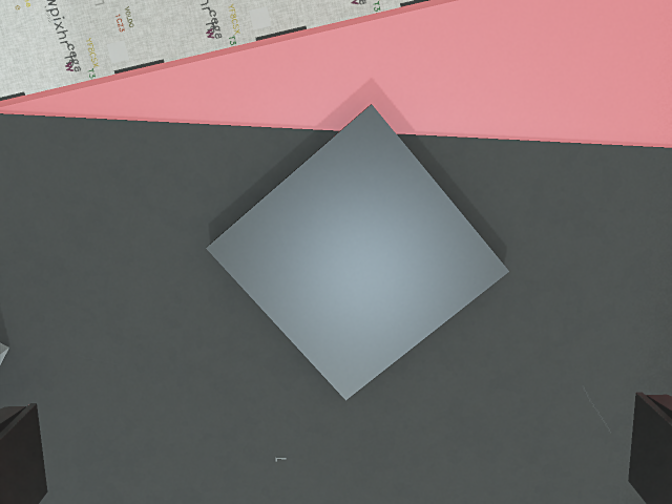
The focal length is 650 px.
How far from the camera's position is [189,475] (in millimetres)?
221

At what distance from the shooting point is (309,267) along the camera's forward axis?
198mm

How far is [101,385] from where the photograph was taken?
214 millimetres

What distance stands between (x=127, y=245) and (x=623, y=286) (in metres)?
0.157

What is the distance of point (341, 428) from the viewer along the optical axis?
0.217 metres

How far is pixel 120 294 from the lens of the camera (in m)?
0.207

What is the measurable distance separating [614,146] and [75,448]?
200mm

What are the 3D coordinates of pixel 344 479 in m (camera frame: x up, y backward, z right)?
(-0.078, -0.221, 0.003)

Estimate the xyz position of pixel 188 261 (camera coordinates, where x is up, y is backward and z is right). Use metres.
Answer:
(-0.003, -0.205, -0.047)

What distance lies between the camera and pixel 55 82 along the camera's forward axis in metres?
0.983

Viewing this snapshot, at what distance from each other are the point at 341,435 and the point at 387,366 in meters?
0.032

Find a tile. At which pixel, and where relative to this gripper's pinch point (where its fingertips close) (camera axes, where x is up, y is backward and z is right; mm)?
(358, 254), offset (28, -100, 7)

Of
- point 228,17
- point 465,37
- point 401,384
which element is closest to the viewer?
point 465,37

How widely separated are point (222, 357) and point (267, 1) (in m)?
0.849

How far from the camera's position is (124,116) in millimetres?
196

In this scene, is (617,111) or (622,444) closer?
(617,111)

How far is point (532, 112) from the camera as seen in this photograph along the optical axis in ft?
0.642

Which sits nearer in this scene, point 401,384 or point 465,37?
point 465,37
